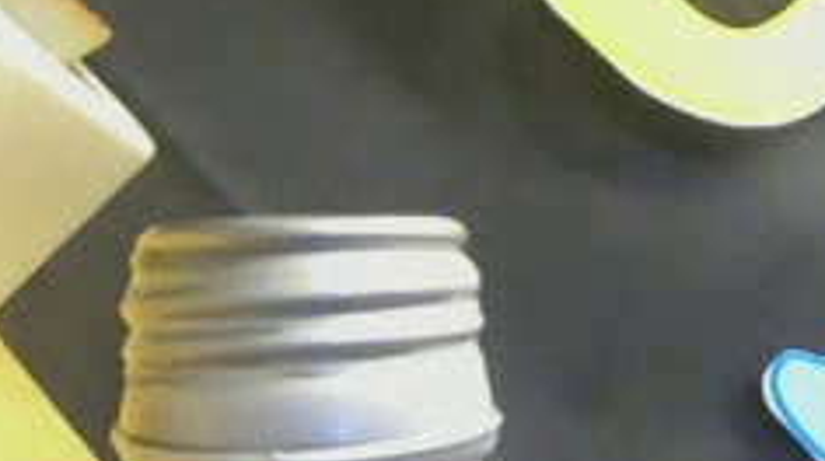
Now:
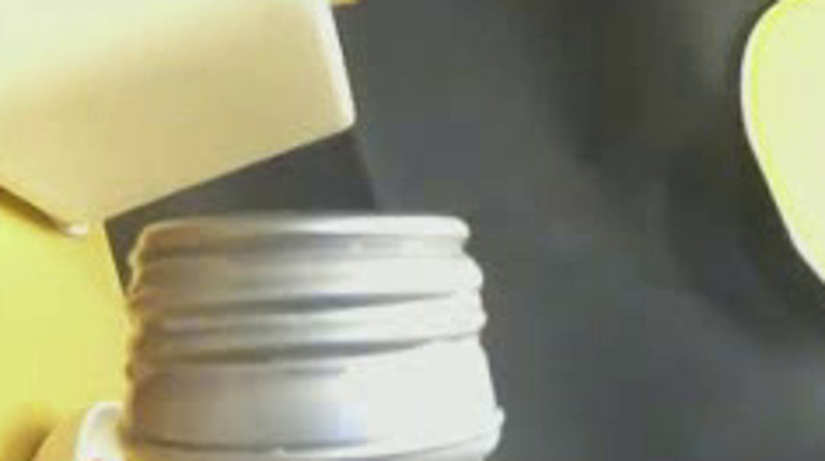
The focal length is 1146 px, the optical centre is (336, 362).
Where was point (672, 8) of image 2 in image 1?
out of view
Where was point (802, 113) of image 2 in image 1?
out of view
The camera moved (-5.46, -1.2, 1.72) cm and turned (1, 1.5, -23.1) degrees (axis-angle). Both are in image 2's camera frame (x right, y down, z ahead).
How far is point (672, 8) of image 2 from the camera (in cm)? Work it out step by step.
Match in image 1: out of view, so can't triangulate
Depth by eye ≈ 71.6 cm
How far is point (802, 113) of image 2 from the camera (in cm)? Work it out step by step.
Match in image 1: out of view, so can't triangulate
Depth by eye ≈ 70.2 cm
